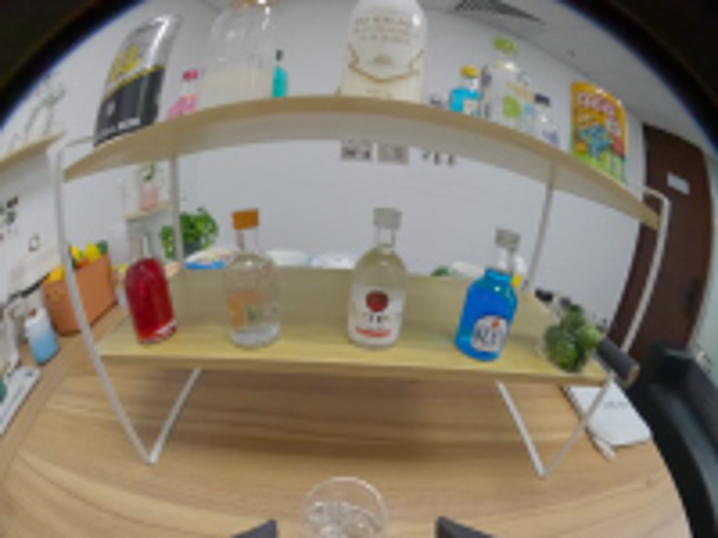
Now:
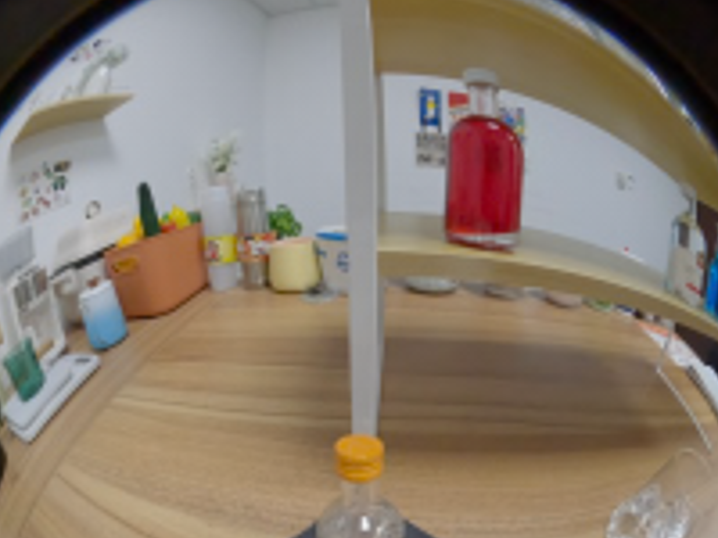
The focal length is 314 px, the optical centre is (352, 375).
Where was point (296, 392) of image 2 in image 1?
[140, 399]
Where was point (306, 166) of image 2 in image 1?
[236, 163]
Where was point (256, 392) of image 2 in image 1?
[120, 399]
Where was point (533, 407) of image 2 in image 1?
[292, 414]
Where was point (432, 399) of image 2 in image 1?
[217, 406]
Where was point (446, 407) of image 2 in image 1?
[224, 412]
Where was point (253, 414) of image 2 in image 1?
[114, 414]
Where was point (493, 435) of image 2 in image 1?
[245, 435]
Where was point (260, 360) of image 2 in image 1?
[129, 374]
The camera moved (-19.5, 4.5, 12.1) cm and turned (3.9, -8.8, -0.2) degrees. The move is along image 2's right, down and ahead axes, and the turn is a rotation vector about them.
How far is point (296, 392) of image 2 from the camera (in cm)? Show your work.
Match in image 1: (140, 399)
Lens distortion: too large to triangulate
Depth by eye ≈ 30.4 cm
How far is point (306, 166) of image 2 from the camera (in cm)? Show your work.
Match in image 1: (236, 163)
Lens distortion: too large to triangulate
Depth by eye ≈ 158.8 cm
